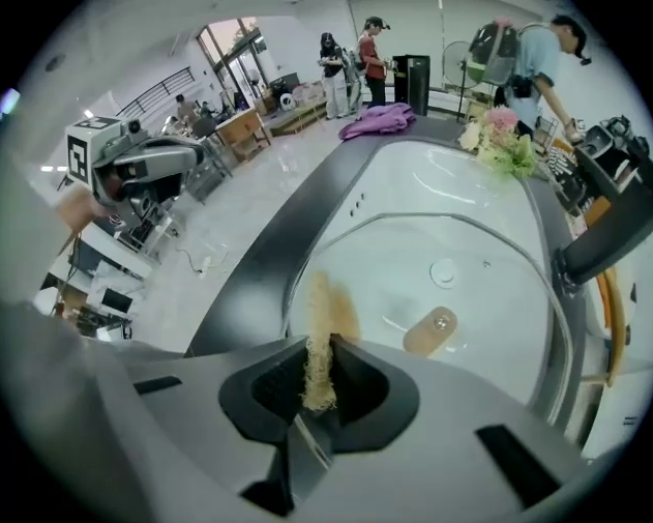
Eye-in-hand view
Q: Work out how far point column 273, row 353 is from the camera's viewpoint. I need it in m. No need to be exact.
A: 0.07
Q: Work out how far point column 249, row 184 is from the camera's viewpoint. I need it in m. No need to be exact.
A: 1.88
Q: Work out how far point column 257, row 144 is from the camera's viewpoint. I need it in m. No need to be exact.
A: 2.30
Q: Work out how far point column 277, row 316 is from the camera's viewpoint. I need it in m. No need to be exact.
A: 0.15
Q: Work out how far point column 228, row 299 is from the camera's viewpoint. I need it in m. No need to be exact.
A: 0.17
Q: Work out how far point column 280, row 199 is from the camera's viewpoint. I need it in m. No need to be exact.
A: 1.56
